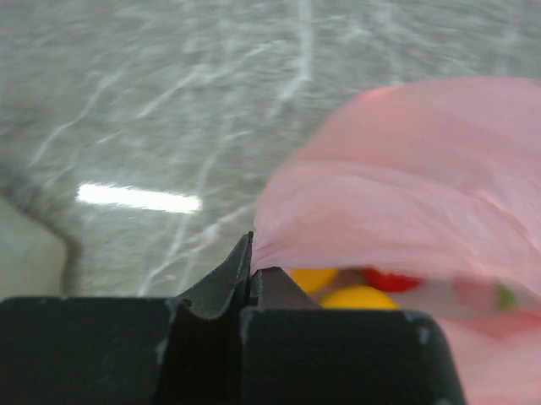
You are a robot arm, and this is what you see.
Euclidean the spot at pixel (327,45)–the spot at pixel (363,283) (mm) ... 258
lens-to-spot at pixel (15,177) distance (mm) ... 289
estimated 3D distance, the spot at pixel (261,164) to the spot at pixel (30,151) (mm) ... 211
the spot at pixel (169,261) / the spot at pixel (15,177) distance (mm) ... 153
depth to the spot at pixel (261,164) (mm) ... 334
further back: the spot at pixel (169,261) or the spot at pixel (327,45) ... spot at pixel (327,45)
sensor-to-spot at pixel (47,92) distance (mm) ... 302
